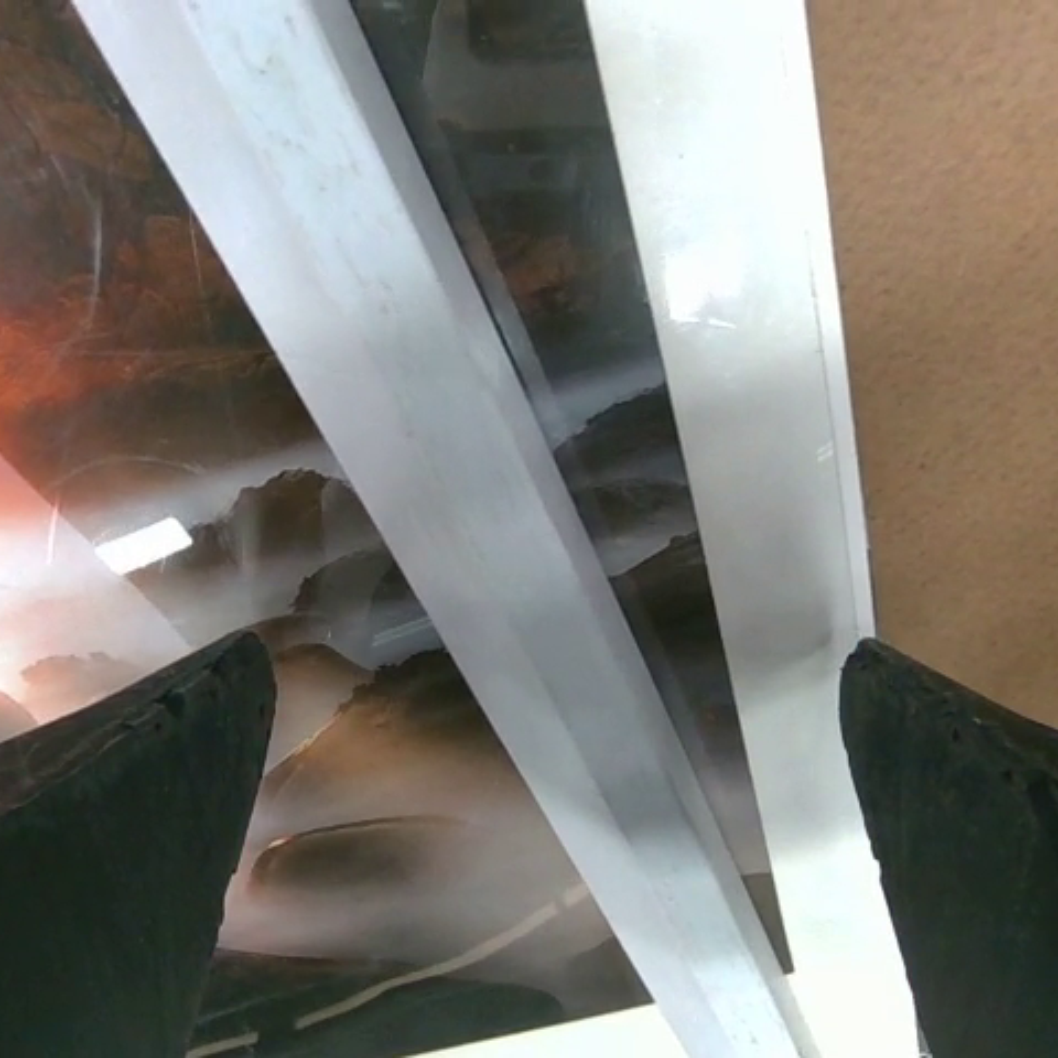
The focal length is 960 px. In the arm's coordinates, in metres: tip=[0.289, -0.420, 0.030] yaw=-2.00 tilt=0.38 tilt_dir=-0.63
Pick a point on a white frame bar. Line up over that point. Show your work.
White frame bar: at (252, 82)
Spot straight below the gripper: (554, 651)
Gap right in the image ≈ -0.034 m
Gap up in the image ≈ 0.081 m
Image right, in the arm's axes = (cos(yaw), sin(yaw)) = (cos(-2.00), sin(-2.00)) = (-0.416, -0.909)
Image up, in the arm's axes = (-sin(yaw), cos(yaw)) = (0.909, -0.416)
Move = gap right * image right + gap up * image up = -0.034 * (-0.416, -0.909) + 0.081 * (0.909, -0.416) = (0.088, -0.003) m
Goal = tip + move = (0.289, -0.420) + (0.088, -0.003) = (0.377, -0.423) m
Length of the move = sqrt(0.088^2 + (-0.003)^2) = 0.088 m
Lined up already (within 0.02 m)? 0.088 >= 0.02, so no
